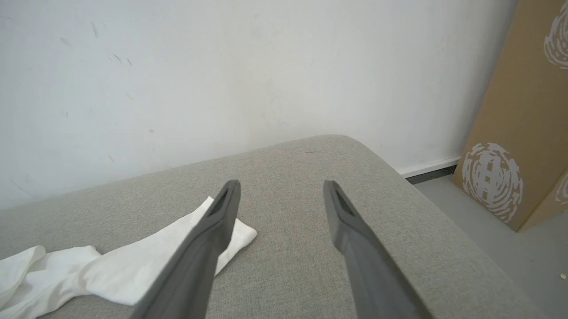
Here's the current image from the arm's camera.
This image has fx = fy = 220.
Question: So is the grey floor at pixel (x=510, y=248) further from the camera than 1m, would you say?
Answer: No.

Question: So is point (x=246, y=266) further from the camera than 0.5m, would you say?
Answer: No.

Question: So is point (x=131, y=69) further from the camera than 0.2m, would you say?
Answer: Yes.

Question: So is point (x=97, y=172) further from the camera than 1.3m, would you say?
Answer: No.

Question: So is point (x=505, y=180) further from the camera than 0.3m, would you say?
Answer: Yes.

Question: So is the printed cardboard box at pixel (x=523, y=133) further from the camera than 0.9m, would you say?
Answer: No.

